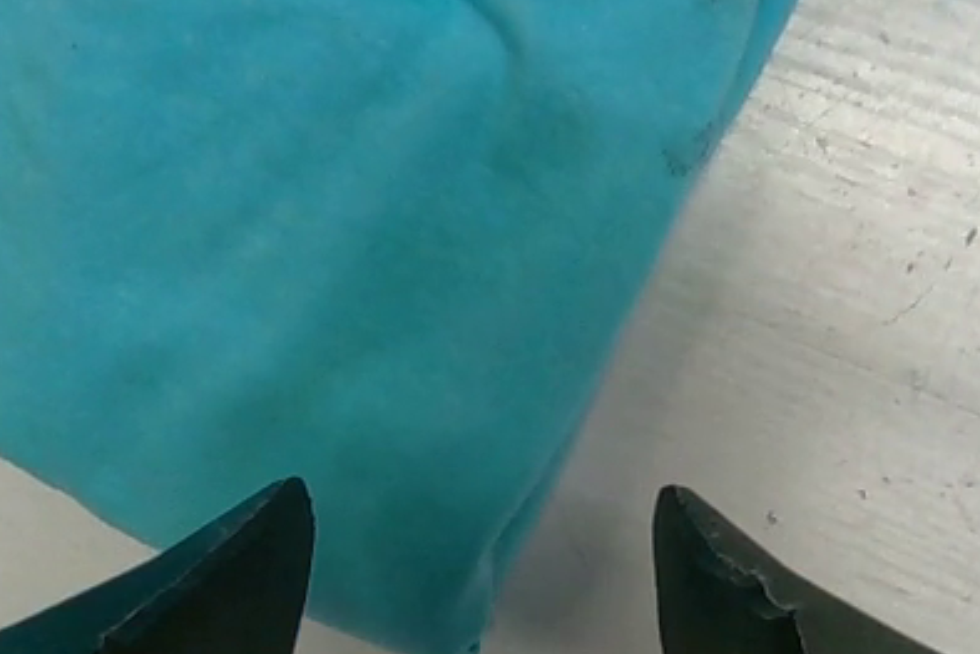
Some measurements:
The gripper needs to line up with the teal fabric at 202,145; what side-to-side move does that take? Use mm.
46 left
Along the gripper's pointing direction, how far is the fingertip plane from the teal fabric at 202,145? Use mm. Leave out the unit.
52
